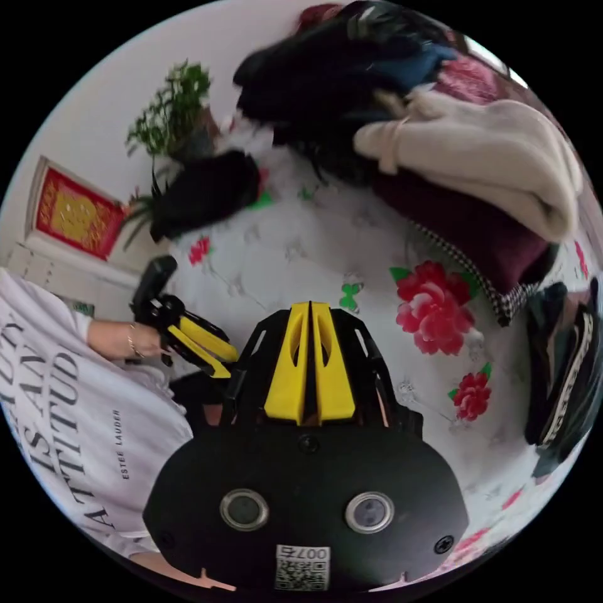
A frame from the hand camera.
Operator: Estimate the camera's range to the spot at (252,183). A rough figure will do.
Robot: 0.38 m.
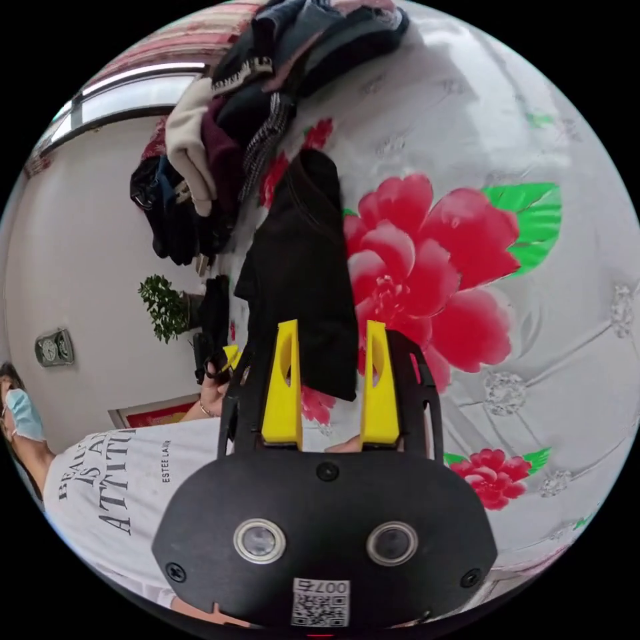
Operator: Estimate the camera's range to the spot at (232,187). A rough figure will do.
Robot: 0.37 m.
